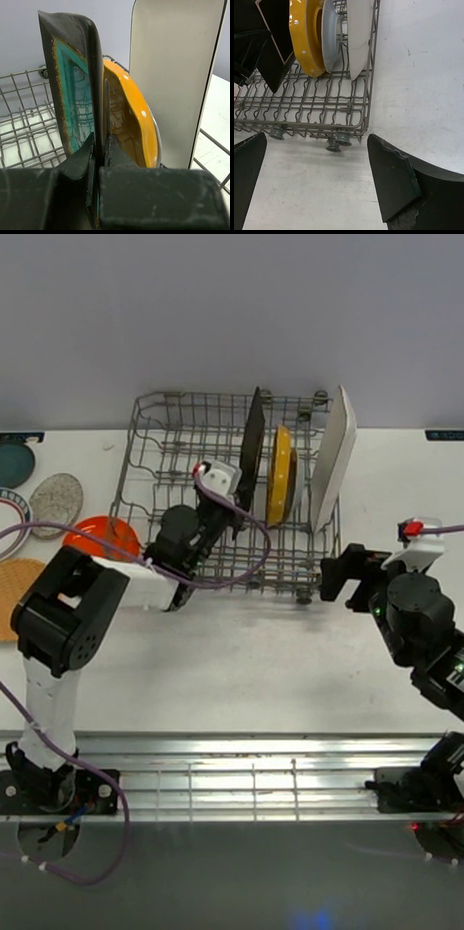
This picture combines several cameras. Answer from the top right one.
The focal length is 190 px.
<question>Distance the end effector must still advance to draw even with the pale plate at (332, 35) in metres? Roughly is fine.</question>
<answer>0.26</answer>
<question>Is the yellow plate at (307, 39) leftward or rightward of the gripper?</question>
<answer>left</answer>
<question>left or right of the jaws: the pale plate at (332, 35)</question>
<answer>right</answer>
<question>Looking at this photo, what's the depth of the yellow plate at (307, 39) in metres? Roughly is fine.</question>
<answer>0.32</answer>
